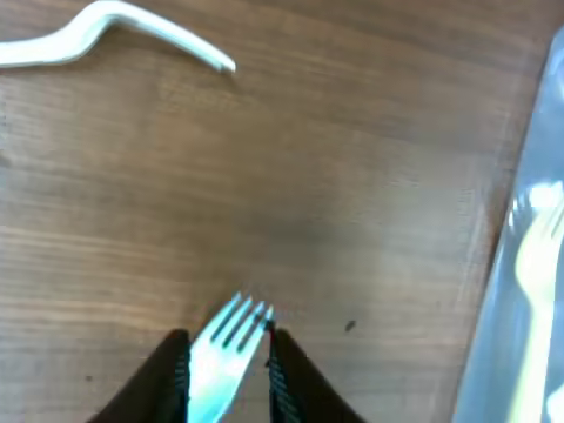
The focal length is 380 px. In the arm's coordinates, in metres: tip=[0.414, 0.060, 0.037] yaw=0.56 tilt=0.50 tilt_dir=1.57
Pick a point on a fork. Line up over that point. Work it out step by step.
Fork: pixel (222, 351)
Where the gripper would land: (189, 293)
Offset right in the image ≈ 0.014 m
Offset up in the image ≈ -0.025 m
Image right, in the arm's axes = (cos(yaw), sin(yaw)) = (cos(0.56), sin(0.56)) = (0.847, 0.531)
Image up, in the arm's axes = (-sin(yaw), cos(yaw)) = (-0.531, 0.847)
Move = offset right · image right + offset up · image up = 0.014 · (0.847, 0.531) + (-0.025) · (-0.531, 0.847) = (0.025, -0.014) m
Target = tip + move = (0.414, 0.060) + (0.025, -0.014) = (0.439, 0.046) m
Distance to move = √(0.025² + (-0.014)²) = 0.029 m
Lined up before moving (within 0.02 m)? 0.029 ≥ 0.02, so no
